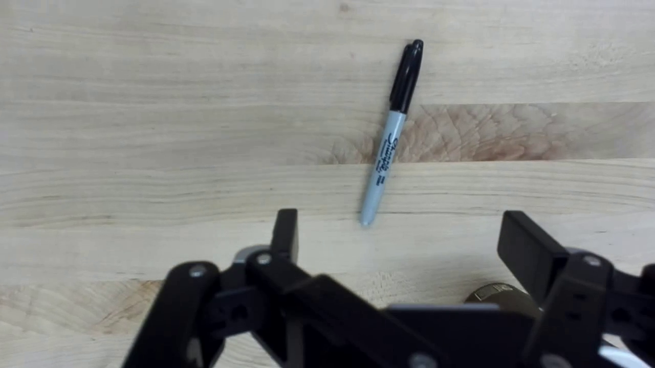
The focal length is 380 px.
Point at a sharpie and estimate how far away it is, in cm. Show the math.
Location: (412, 54)
Opposite edges: (362, 225), (417, 39)
Span in the image = sqrt((417 - 362)**2 + (225 - 39)**2) = 194 px
Physical span ~ 13.7 cm
Depth = focal length * physical span / span in the image = 380 * 13.7 / 194 = 26.8 cm
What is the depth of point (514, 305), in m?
0.260
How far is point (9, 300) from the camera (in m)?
0.280
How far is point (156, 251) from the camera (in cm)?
28.0
